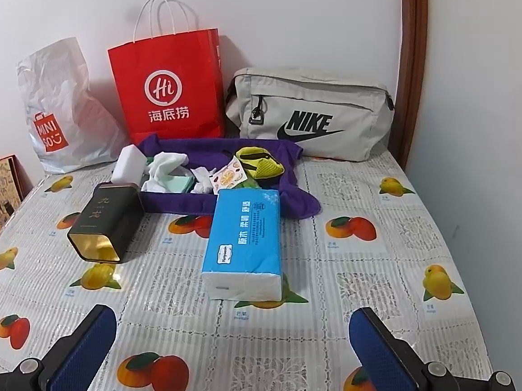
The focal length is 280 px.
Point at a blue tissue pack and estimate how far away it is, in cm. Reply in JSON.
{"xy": [241, 264], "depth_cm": 30.0}
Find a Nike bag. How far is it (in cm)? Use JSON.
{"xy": [336, 116], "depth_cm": 51.0}
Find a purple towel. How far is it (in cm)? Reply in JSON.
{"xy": [206, 153], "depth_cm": 59.5}
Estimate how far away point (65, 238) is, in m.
0.437
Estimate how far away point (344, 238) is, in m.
0.391
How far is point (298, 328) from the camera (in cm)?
29.5
